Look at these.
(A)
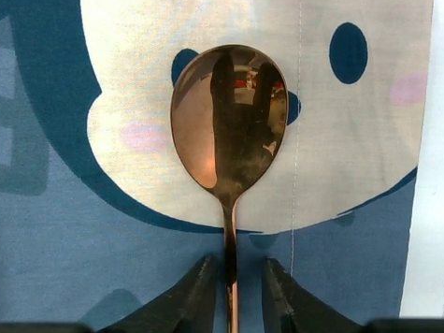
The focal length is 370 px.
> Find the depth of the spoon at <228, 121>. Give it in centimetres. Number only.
11.9
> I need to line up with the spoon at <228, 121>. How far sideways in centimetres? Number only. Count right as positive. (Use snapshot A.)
-0.3
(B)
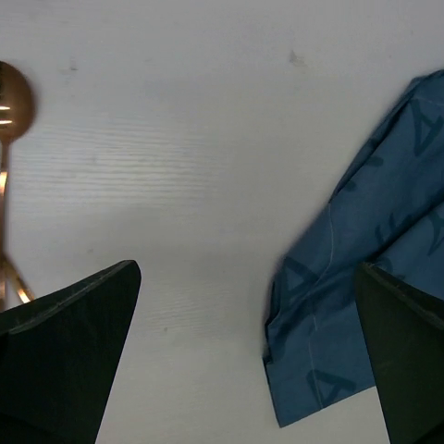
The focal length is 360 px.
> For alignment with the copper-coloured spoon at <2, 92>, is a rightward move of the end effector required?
No
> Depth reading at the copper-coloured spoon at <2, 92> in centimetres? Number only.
24.7
